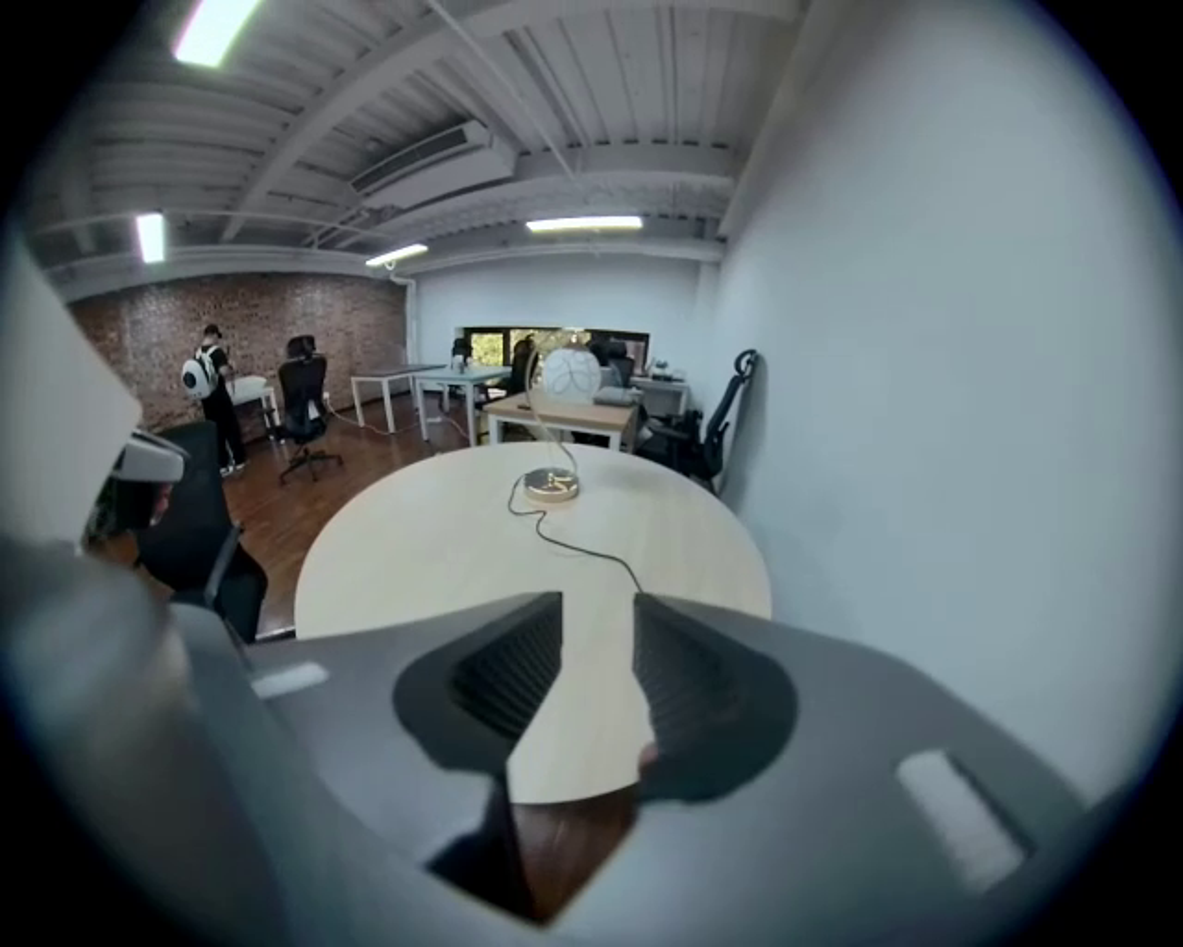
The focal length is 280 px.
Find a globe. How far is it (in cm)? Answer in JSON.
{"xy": [568, 372], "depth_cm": 54.0}
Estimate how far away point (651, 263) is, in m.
3.266
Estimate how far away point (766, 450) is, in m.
1.236
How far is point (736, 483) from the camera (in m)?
1.606
